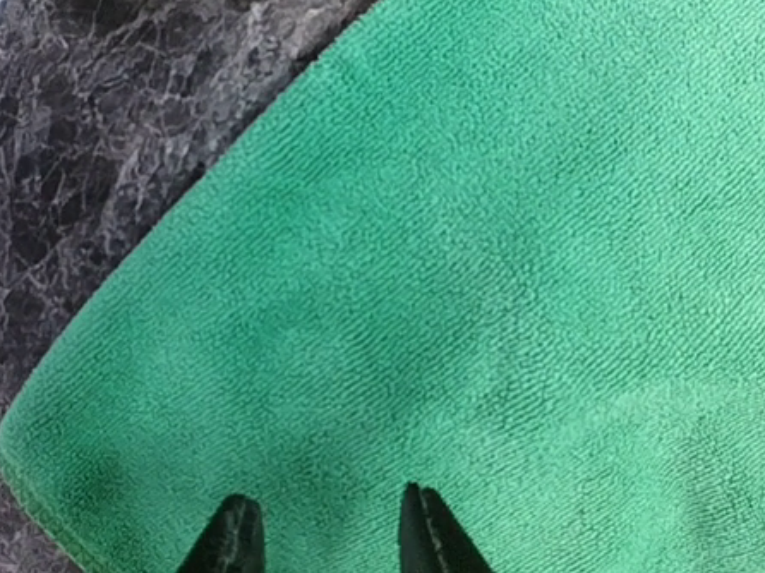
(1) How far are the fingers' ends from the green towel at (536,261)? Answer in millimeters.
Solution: 59 mm.
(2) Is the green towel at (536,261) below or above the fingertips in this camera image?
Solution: Above.
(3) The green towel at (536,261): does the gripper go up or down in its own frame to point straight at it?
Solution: Up.
